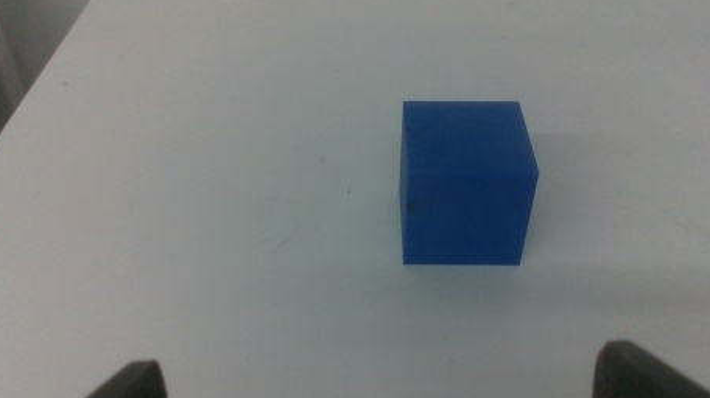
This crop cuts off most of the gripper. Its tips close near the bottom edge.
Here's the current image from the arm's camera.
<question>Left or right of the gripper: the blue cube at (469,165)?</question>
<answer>Confirmed: right.</answer>
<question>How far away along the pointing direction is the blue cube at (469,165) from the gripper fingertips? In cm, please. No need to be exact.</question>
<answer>That'd be 15 centimeters.</answer>
